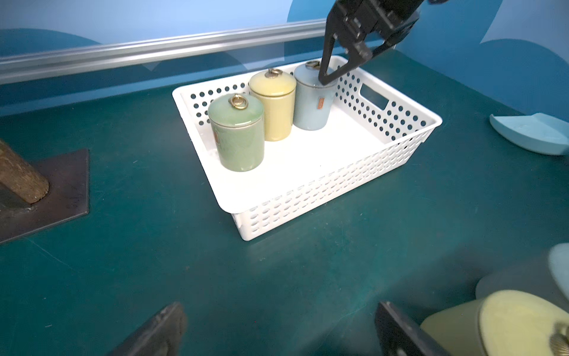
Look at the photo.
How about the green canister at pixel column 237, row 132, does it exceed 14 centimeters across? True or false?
False.
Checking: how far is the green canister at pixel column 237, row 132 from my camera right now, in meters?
Approx. 0.261 meters.
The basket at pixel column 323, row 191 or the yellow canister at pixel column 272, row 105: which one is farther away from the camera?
The yellow canister.
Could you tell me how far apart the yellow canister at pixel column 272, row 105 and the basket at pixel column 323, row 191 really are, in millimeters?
Approx. 155 millimeters.
